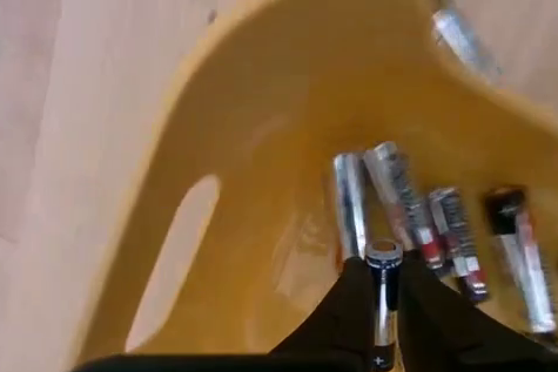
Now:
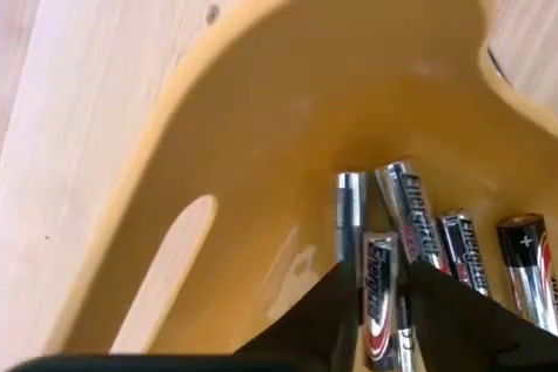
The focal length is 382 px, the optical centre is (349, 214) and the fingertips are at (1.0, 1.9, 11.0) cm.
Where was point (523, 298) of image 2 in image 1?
[508, 265]
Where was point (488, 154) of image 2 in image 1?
[467, 134]
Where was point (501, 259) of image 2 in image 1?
[488, 228]
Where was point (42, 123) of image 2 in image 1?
[68, 126]
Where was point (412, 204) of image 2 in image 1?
[397, 183]
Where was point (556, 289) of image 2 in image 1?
[539, 255]
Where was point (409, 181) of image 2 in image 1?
[395, 162]
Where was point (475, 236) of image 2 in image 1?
[462, 208]
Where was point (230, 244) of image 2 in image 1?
[236, 227]
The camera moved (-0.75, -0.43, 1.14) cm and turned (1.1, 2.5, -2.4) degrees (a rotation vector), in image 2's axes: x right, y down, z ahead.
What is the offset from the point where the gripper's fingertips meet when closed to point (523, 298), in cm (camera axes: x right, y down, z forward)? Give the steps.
Match in image 1: (508, 265)
Lens distortion: small
Corrected for the turn = (508, 265) rotated by (-1.1, -2.5, 2.4) degrees = (487, 278)
Shift in x = 487 - 523 = -36 px
Pixels from centre = 487 - 349 = 138 px
Depth = (focal length × move right - pixels from centre × move ahead) / shift = (382 × (-0.75) - 138 × 1.14) / (-36) = (-286.5 - 157.32) / (-36) = -443.82 / (-36) = 12.3 cm
Right of the camera = (x - centre x) × depth / focal length = (523 - 349) × 12.3 / 382 = 5.6 cm
Down from the camera = (y - centre y) × depth / focal length = (298 - 214) × 12.3 / 382 = 2.7 cm
From the fingertips = (right, down, depth) - fingertips = (5.6, 2.7, 12.3) - (1.0, 1.9, 11.0) = (4.6, 0.8, 1.3) cm
Between the fingers? maybe
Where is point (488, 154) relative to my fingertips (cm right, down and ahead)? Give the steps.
Match in image 1: (467, 134)
Lens distortion: small
Corrected for the turn = (467, 134) rotated by (-1.1, -2.5, 2.4) degrees = (452, 147)
Shift in x = 452 - 488 = -36 px
Pixels from centre = 452 - 349 = 103 px
Depth = (focal length × move right - pixels from centre × move ahead) / shift = (382 × (-0.75) - 103 × 1.14) / (-36) = (-286.5 - 117.42) / (-36) = -403.92 / (-36) = 11.2 cm
Right of the camera = (x - centre x) × depth / focal length = (488 - 349) × 11.2 / 382 = 4.1 cm
Down from the camera = (y - centre y) × depth / focal length = (154 - 214) × 11.2 / 382 = -1.8 cm
From the fingertips = (right, down, depth) - fingertips = (4.1, -1.8, 11.2) - (1.0, 1.9, 11.0) = (3.1, -3.7, 0.2) cm
Between the fingers? no
